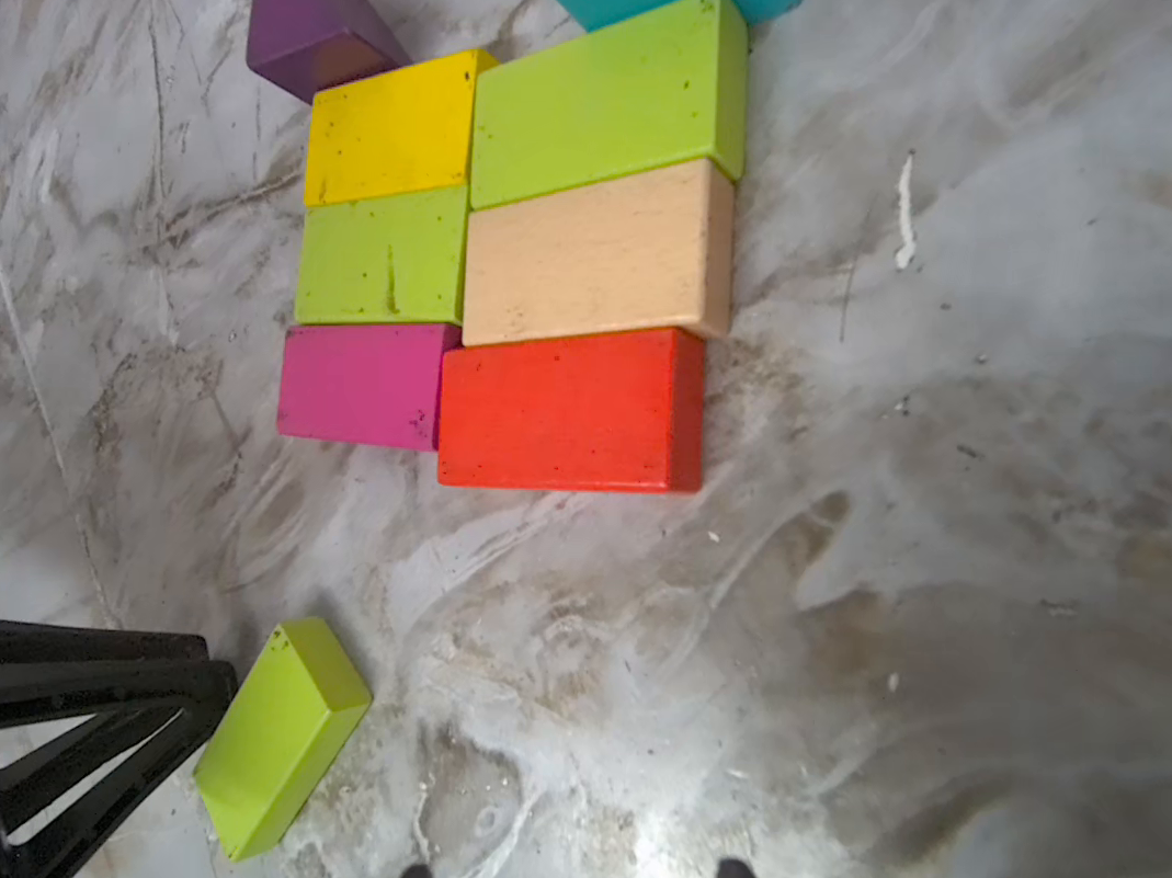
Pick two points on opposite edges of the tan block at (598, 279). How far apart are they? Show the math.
Real size ≈ 2.8 cm
Edges: (595, 184), (601, 333)
Apparent size = √((601 − 595)² + (333 − 184)²) = 149 px
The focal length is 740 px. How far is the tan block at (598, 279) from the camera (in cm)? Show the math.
Depth = focal length × real size ÷ apparent size = 740 × 2.8 ÷ 149 = 13.9 cm
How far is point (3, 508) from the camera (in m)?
0.335
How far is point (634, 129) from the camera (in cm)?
14.5
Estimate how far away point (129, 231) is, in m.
0.284
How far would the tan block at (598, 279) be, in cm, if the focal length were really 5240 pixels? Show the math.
Depth = focal length × real size ÷ apparent size = 5240 × 2.8 ÷ 149 = 98.5 cm
